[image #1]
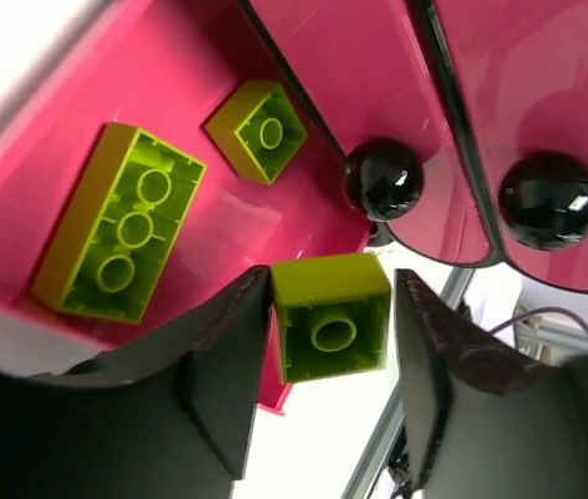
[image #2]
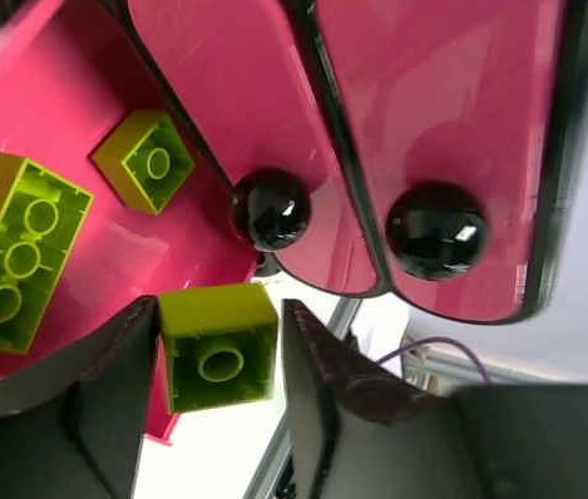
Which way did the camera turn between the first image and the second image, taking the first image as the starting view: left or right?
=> right
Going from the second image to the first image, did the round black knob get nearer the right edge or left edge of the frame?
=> right edge
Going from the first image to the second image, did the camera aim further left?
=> no
